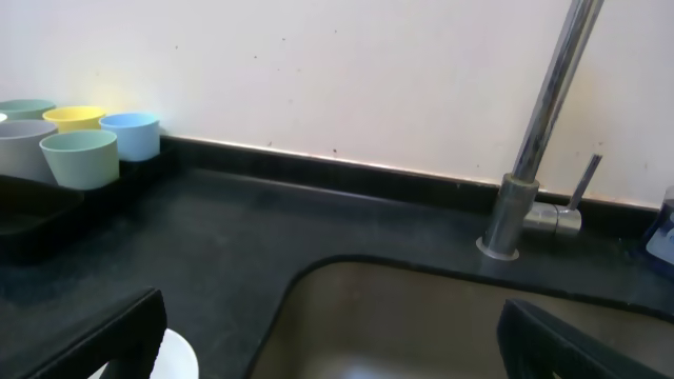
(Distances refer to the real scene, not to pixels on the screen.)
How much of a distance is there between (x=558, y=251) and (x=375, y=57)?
1.112 ft

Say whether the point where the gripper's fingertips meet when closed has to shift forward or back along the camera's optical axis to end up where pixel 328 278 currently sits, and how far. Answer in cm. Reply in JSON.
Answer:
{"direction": "forward", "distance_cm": 26.7}

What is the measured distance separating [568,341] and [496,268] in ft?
1.136

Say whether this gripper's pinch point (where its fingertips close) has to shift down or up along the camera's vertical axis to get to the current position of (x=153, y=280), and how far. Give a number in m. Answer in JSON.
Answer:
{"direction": "down", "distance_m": 0.052}

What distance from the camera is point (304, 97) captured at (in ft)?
1.605

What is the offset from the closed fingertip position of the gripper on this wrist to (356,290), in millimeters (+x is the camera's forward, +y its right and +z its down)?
(284, 23, 77)

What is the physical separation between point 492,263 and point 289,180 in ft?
0.981

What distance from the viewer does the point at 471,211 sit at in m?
0.495

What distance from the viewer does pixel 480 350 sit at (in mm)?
387

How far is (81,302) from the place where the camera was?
0.291 m

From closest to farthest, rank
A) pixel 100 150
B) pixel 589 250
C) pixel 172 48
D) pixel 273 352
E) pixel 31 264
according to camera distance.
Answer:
pixel 273 352 → pixel 31 264 → pixel 100 150 → pixel 589 250 → pixel 172 48

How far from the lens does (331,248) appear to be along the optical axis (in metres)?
0.388

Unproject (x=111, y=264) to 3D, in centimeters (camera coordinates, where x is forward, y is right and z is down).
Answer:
(33.6, -22.0, 7.1)

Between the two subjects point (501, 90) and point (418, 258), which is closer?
point (418, 258)

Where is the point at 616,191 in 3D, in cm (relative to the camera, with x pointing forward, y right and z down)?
(46.7, 38.4, -0.2)

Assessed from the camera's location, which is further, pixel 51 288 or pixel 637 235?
pixel 637 235

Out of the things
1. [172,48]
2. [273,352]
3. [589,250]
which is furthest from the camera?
[172,48]

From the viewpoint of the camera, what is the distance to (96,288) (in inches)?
12.07

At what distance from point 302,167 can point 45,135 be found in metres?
0.316

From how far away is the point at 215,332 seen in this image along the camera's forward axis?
0.274 m

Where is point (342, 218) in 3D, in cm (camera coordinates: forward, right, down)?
(45.0, 1.0, 3.3)

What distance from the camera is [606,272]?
15.76 inches

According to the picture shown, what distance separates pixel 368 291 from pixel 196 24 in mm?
420

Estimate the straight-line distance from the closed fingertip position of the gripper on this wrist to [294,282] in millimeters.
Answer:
244

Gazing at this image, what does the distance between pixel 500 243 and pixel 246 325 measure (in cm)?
29.4

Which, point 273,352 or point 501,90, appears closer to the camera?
point 273,352

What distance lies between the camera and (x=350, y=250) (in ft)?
1.278
